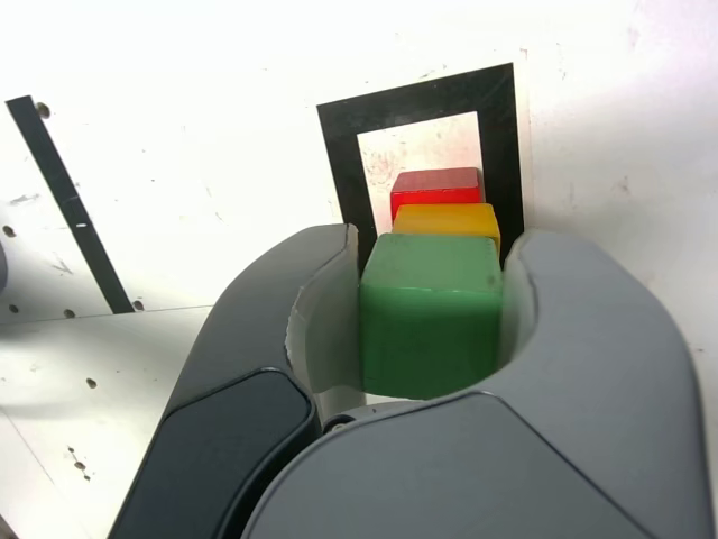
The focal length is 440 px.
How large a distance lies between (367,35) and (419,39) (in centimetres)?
2.5

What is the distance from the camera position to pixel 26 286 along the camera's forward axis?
326mm

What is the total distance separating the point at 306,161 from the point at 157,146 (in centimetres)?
9.1

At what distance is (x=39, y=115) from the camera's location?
0.26 meters

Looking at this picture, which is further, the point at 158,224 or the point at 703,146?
the point at 158,224

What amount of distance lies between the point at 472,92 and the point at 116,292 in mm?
269

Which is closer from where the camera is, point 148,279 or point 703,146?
point 703,146

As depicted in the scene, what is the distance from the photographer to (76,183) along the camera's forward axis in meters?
0.28

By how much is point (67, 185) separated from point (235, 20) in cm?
15.7

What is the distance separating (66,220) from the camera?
0.959 feet

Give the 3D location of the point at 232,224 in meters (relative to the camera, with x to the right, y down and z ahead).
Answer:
(-0.075, -0.028, 0.268)

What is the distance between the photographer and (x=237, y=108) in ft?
0.78

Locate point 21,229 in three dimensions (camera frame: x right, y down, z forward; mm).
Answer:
(-234, -28, 303)

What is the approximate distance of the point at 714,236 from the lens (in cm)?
21.6

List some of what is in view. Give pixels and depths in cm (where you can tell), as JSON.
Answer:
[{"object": "green cube", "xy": [432, 313]}, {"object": "red cube", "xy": [436, 189], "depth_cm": 19.5}]

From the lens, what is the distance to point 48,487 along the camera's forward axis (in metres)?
0.44

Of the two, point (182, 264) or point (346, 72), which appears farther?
point (182, 264)

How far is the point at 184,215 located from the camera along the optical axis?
0.27 m
